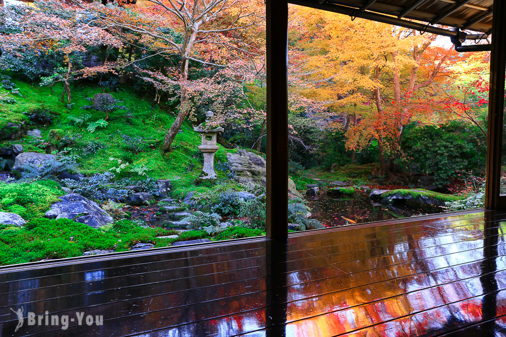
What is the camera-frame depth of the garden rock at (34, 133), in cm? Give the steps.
Edge pixels: (26, 132), (41, 134)
True span across the view ≈ 22.7 cm
Span in the image = √((41 - 26)² + (134 - 132)²) = 15 px
Focal length ≈ 290 px
Distance from the camera = focal length · true span / span in the image = 290 · 22.7 / 15 = 438.9 cm
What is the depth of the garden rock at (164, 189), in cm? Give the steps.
Edge pixels: (163, 179), (163, 197)
True span across the view ≈ 30.6 cm
Span in the image = 197 - 179 = 18 px
Distance from the camera = focal length · true span / span in the image = 290 · 30.6 / 18 = 493.0 cm
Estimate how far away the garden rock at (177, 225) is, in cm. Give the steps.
Edge pixels: (162, 224), (191, 225)
True span across the view ≈ 43.5 cm
Span in the image = √((191 - 162)² + (225 - 224)²) = 29 px
Distance from the camera = focal length · true span / span in the image = 290 · 43.5 / 29 = 435.0 cm
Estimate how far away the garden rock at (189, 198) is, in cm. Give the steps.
Edge pixels: (191, 191), (191, 205)
True span across the view ≈ 23.7 cm
Span in the image = 205 - 191 = 14 px
Distance from the camera = focal length · true span / span in the image = 290 · 23.7 / 14 = 490.9 cm
